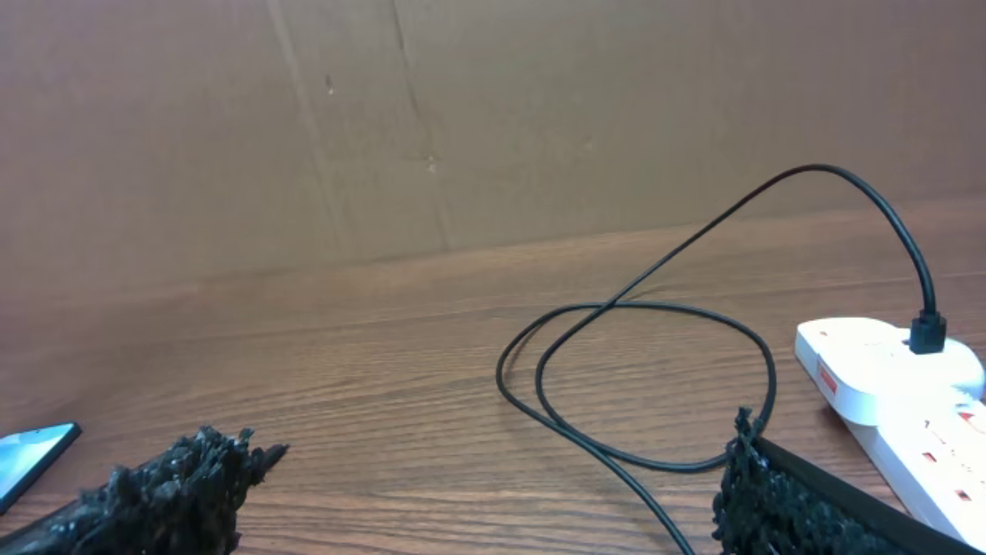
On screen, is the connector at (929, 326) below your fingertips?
no

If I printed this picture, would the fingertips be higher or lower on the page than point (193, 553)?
higher

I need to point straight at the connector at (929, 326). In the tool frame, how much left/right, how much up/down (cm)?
23.1 to the right and 6.2 down

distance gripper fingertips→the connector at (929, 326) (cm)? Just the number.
28.6

